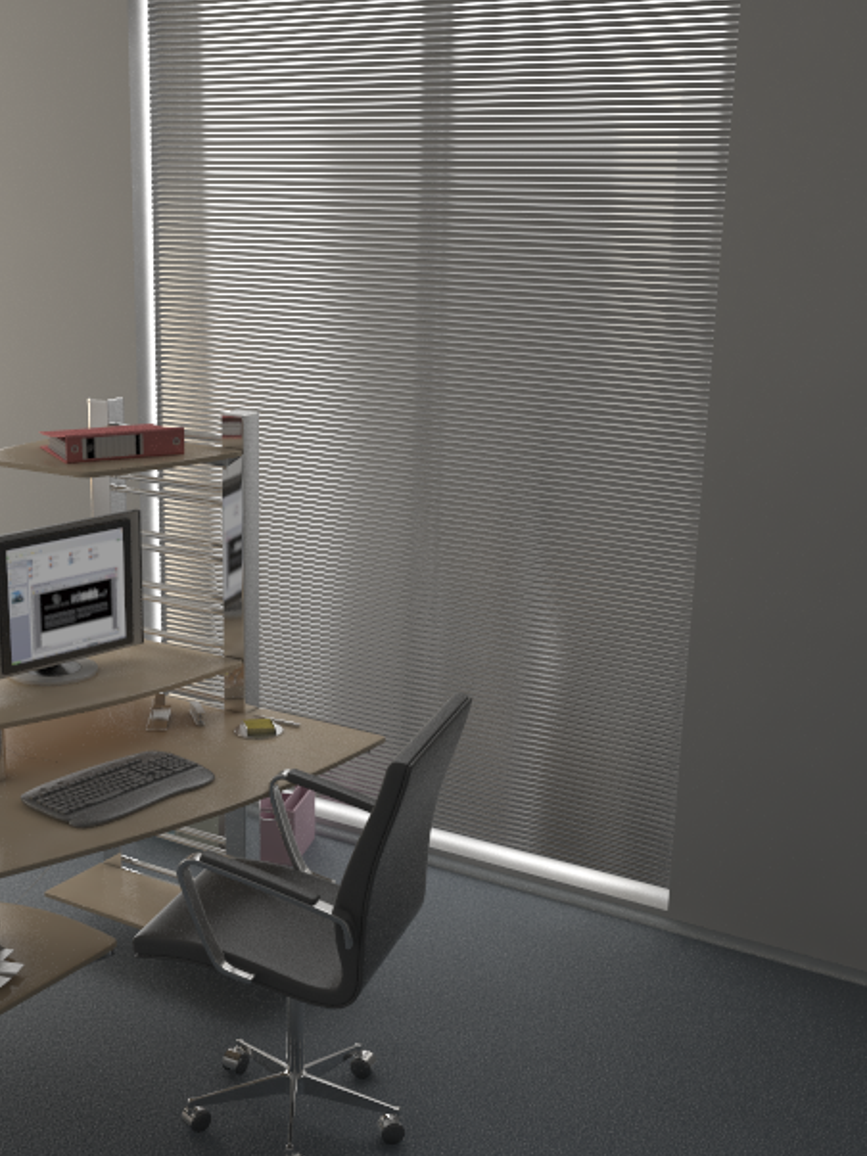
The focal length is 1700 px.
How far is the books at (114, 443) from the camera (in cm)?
449.9
